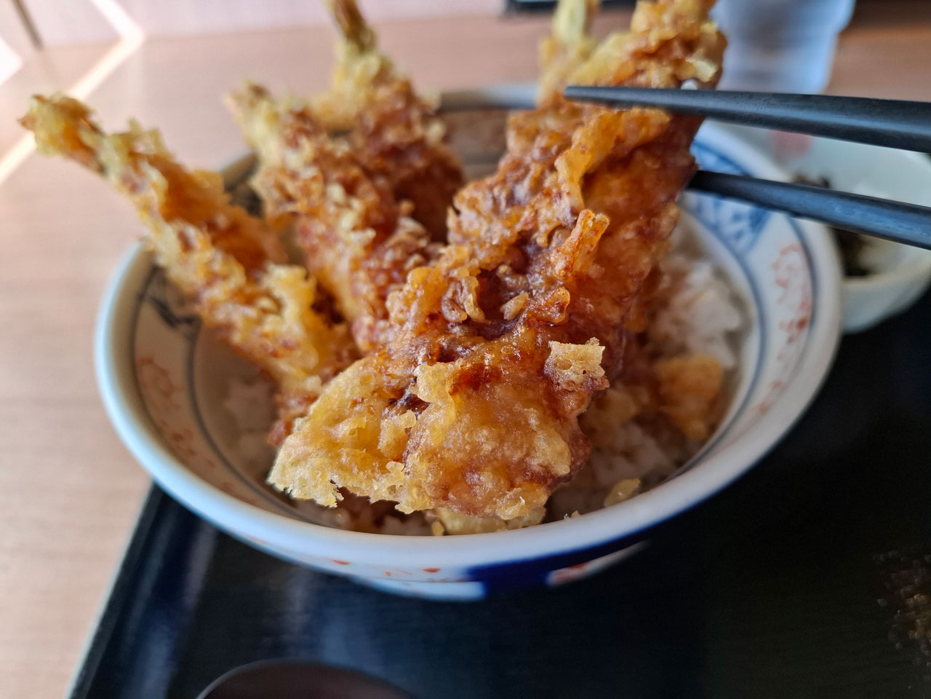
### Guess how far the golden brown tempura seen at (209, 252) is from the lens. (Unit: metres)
approximately 0.175 meters

